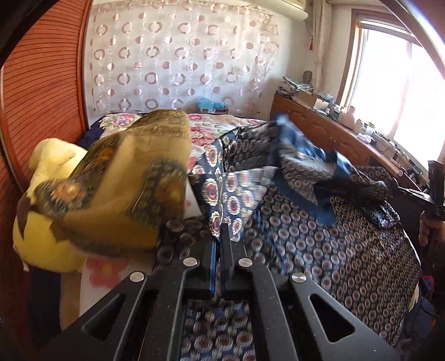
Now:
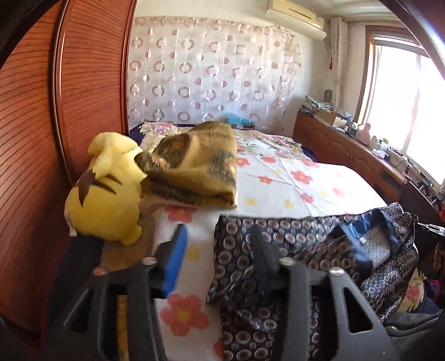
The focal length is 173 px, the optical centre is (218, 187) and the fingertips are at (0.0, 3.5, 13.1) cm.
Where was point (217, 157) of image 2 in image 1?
[150, 174]
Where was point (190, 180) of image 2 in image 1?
[103, 228]
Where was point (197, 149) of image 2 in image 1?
[126, 160]
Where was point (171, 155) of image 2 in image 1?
[92, 173]
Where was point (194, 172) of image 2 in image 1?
[105, 216]
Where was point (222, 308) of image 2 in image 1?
out of view
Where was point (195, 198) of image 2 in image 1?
[119, 250]
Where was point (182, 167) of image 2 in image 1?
[96, 200]
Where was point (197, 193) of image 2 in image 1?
[119, 242]
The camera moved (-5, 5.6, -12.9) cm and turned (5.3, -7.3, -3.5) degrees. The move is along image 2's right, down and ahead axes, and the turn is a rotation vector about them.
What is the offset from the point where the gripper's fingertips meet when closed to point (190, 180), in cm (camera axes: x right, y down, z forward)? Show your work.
In image 1: (103, 228)
Lens distortion: too large to triangulate
Depth ≈ 26.4 cm
Right of the camera = (x - centre x) × depth / focal length = (190 - 218) × 26.4 / 173 = -4.3 cm
Down from the camera = (y - centre y) × depth / focal length = (180 - 187) × 26.4 / 173 = -1.1 cm
Offset = (right, down, depth) - fingertips = (-4.3, -1.1, 26.4) - (0.0, 3.5, 13.1) = (-4.3, -4.6, 13.3) cm
Is that point where the fingertips would close? no
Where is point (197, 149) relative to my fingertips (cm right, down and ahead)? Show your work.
In image 1: (126, 160)
Lens distortion: too large to triangulate
Depth ≈ 35.2 cm
Right of the camera ≈ -4.5 cm
Down from the camera ≈ -7.9 cm
Offset = (right, down, depth) - fingertips = (-4.5, -7.9, 35.2) - (0.0, 3.5, 13.1) = (-4.5, -11.4, 22.1) cm
Is that point where the fingertips would close? no
